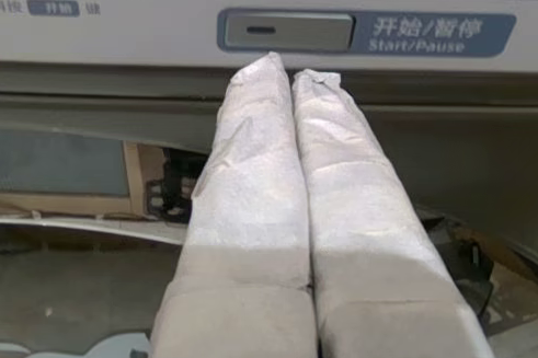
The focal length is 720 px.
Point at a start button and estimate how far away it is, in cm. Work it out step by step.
Location: (286, 33)
Edge pixels: (223, 31), (351, 33)
Size in pixels = sqrt((351 - 223)^2 + (33 - 31)^2) = 128 px
Physical size ≈ 3.0 cm
Distance from the camera = focal length * physical size / size in pixels = 720 * 3.0 / 128 = 16.9 cm
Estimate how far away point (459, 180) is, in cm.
20.2
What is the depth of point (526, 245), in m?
0.230
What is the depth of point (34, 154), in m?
0.226
